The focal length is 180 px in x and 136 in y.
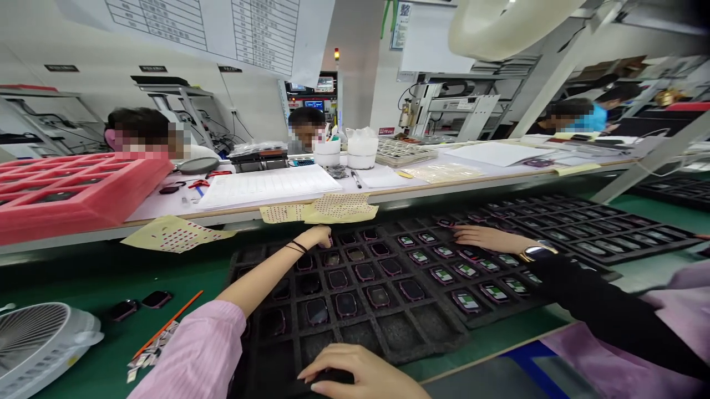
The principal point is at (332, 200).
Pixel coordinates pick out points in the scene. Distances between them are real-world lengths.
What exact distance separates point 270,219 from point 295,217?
5.5 centimetres

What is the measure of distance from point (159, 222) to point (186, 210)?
52 millimetres

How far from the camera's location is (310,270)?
42.9 centimetres

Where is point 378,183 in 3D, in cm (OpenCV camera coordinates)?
(11.4, -5.7, 44.2)

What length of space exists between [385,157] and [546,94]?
0.909 meters

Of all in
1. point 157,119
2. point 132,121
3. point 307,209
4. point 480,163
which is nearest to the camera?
point 307,209

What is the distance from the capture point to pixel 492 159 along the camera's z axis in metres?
0.600

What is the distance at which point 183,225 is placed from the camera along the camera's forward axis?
1.145ft

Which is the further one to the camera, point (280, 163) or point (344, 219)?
point (280, 163)

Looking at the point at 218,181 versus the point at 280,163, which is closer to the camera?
the point at 218,181

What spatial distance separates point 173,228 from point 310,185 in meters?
0.298

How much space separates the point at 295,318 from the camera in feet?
1.073

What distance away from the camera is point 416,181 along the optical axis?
451mm

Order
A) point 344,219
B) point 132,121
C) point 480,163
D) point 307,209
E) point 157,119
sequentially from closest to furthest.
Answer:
point 307,209
point 344,219
point 480,163
point 132,121
point 157,119

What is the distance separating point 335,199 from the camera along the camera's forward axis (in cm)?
39.4

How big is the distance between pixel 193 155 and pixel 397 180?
126.0cm

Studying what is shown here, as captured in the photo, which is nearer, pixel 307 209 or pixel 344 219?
pixel 307 209

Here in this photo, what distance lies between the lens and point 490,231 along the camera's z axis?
0.427 metres

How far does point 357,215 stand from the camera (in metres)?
0.455

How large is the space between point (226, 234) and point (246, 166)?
333 millimetres

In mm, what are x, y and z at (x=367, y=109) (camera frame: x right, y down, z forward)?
(592, -2053, 2993)

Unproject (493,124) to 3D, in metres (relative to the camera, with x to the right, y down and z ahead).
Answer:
(3.342, -2.096, 3.663)

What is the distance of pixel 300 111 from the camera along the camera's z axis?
886 millimetres
